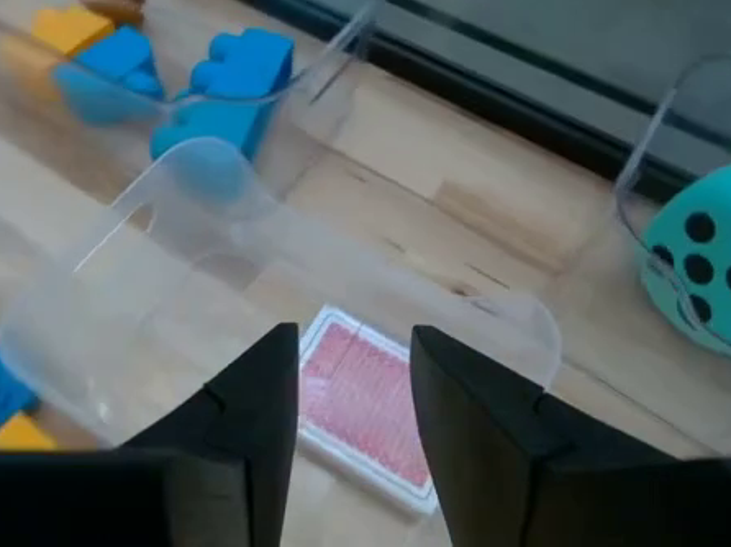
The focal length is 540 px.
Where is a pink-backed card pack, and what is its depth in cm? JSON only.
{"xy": [359, 431], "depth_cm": 27.2}
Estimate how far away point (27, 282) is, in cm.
30.6
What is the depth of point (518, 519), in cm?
6.3
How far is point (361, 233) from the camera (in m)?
0.339
